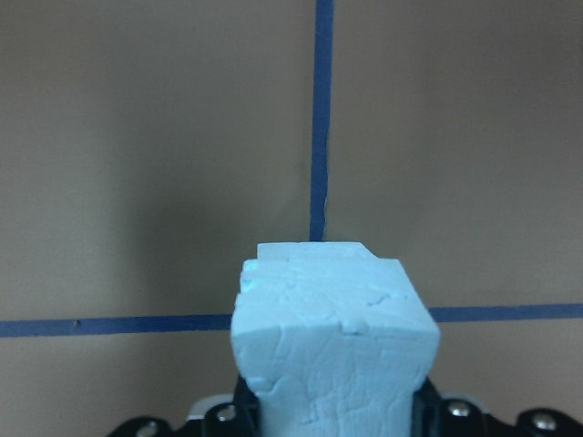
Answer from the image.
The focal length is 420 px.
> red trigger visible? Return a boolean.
false
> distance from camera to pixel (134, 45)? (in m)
0.225
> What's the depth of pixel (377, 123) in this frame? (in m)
0.242
